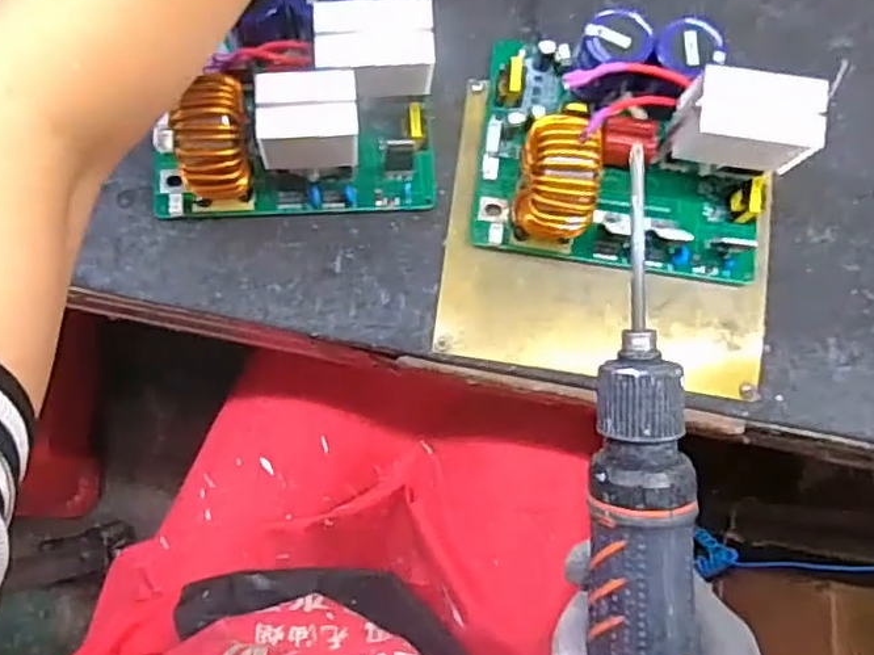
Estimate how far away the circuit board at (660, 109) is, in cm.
37.3
